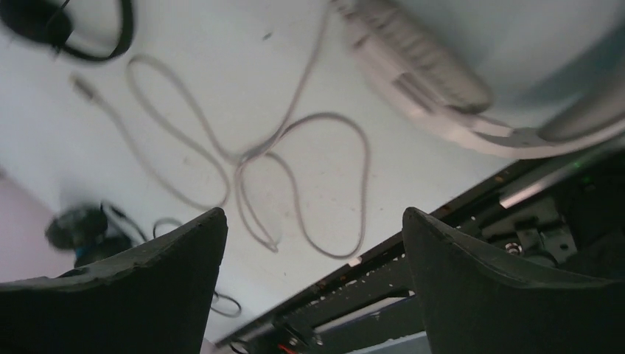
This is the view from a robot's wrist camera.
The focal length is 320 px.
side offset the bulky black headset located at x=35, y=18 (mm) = left by 324
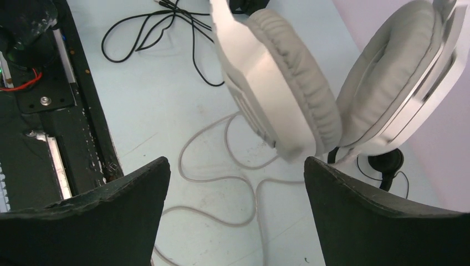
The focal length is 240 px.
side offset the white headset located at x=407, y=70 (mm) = right by 104
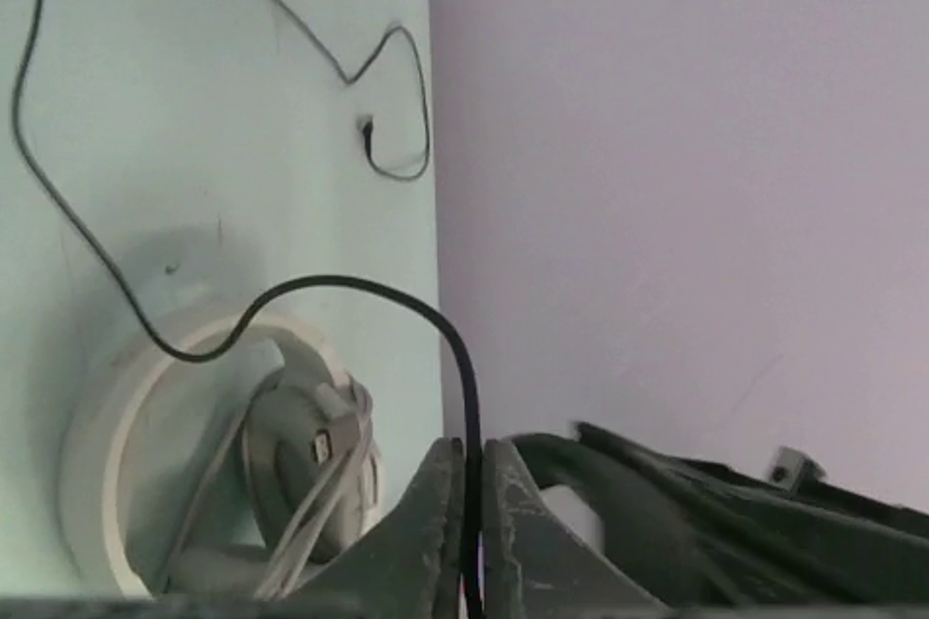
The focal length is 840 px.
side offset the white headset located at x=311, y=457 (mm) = left by 92
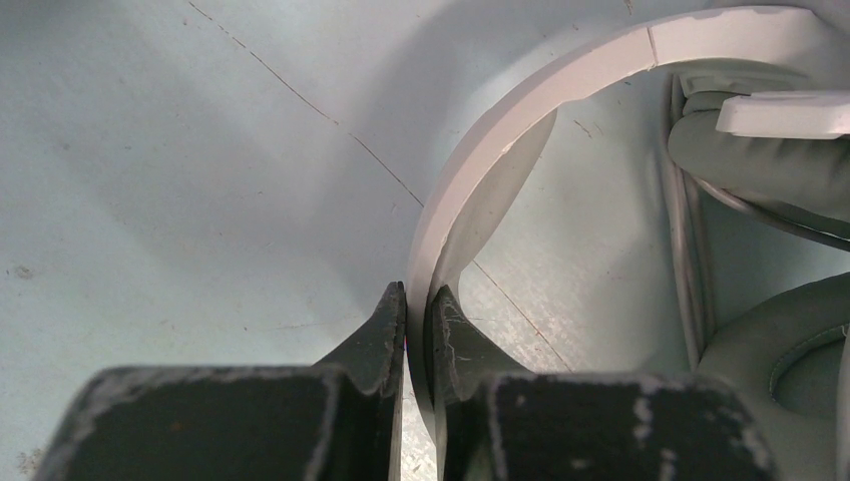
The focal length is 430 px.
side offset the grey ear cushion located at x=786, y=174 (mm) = right by 99
